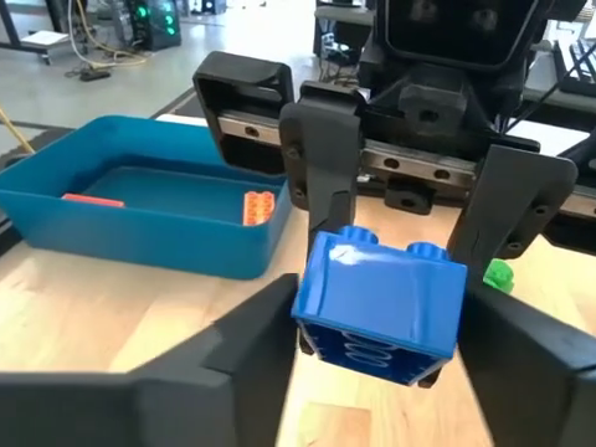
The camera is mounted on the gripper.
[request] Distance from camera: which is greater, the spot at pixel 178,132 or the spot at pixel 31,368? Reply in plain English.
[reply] For the spot at pixel 178,132 versus the spot at pixel 31,368, the deeper object is the spot at pixel 178,132.
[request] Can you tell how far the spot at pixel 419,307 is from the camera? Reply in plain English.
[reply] The spot at pixel 419,307 is at a depth of 8.1 cm.
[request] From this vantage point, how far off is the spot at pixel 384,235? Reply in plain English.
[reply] The z-distance from the camera to the spot at pixel 384,235 is 43.1 cm.
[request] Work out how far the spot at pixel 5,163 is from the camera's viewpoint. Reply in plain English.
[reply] The camera is separated from the spot at pixel 5,163 by 231.3 cm.
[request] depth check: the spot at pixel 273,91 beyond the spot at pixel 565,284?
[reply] No.
